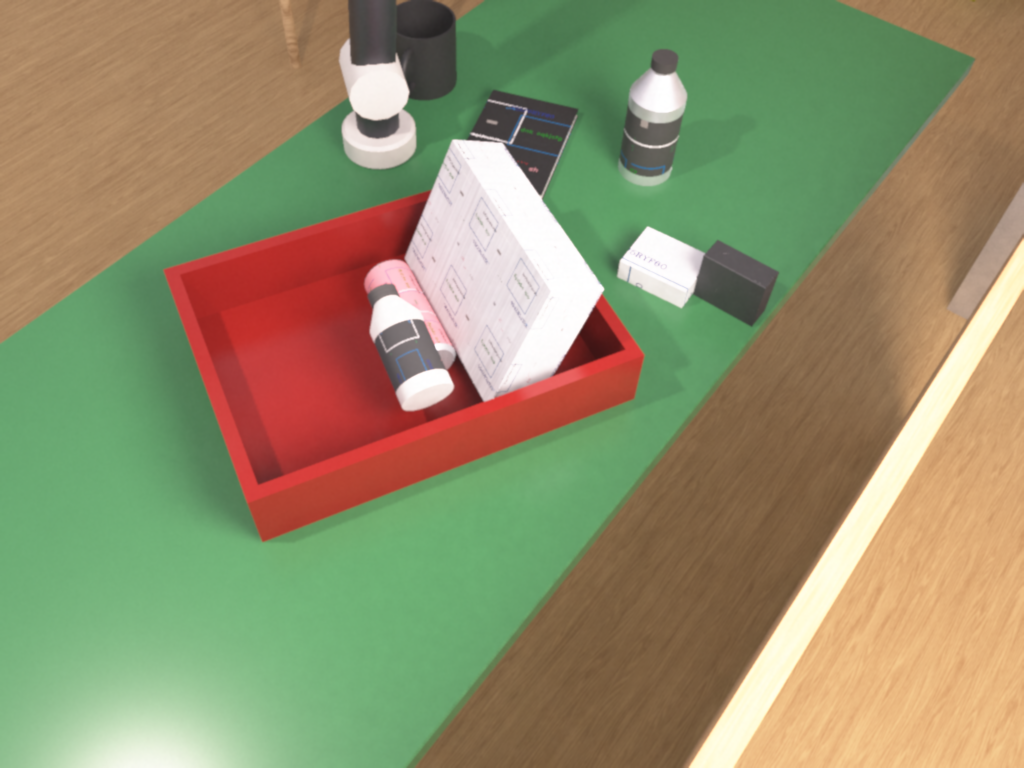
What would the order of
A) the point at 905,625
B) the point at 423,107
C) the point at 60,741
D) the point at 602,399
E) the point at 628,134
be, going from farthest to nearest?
the point at 905,625 → the point at 423,107 → the point at 628,134 → the point at 602,399 → the point at 60,741

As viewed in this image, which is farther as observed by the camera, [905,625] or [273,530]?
[905,625]

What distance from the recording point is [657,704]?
164.6 centimetres

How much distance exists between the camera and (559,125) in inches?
49.26

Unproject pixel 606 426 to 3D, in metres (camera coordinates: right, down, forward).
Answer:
(0.097, 0.044, 0.995)

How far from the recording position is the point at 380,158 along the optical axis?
1192 mm

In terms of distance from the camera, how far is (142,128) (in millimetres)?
2460

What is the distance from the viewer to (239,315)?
1.061 meters

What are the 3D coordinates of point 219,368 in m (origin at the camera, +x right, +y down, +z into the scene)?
(-0.307, -0.016, 1.018)

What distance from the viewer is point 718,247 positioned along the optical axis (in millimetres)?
1060

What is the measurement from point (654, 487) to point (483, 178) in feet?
3.498

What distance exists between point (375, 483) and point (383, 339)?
0.452ft

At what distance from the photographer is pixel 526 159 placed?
121.1cm

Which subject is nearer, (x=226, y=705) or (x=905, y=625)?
(x=226, y=705)

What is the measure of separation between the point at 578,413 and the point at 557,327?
0.367 ft

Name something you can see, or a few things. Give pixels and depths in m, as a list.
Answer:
- book (527, 133): 1.240 m
- bottle (653, 122): 1.130 m

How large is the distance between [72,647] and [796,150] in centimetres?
100.8

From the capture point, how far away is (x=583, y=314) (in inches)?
36.20
